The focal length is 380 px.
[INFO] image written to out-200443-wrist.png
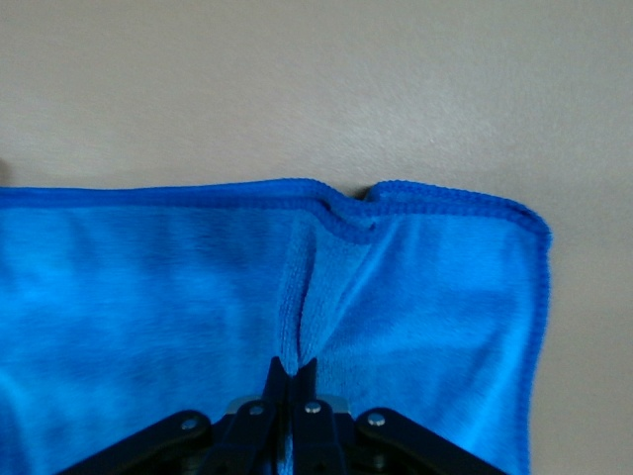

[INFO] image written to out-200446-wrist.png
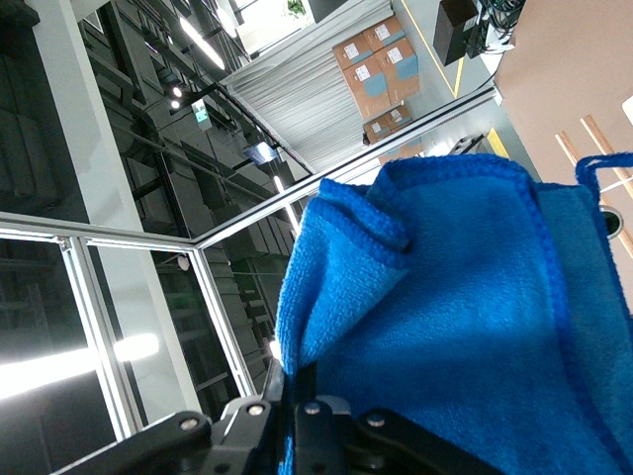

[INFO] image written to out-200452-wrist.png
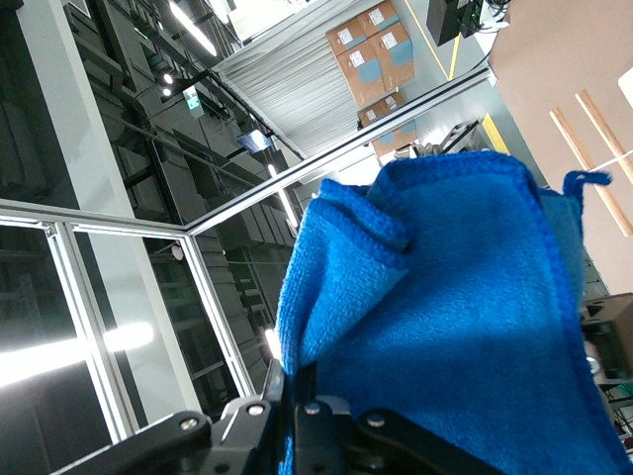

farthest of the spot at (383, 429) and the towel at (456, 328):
the towel at (456, 328)
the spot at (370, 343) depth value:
15.4 cm
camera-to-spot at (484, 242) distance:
15.3 cm
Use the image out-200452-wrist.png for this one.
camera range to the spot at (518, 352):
14.5 cm
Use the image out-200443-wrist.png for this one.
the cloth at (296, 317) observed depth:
15.7 cm
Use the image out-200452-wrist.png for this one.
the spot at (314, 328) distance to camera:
14.0 cm
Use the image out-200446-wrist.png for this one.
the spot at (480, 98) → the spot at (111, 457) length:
132.1 cm
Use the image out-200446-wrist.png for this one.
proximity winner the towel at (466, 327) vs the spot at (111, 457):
the spot at (111, 457)
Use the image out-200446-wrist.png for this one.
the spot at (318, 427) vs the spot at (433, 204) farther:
the spot at (433, 204)
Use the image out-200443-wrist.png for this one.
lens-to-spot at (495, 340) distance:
16.4 cm
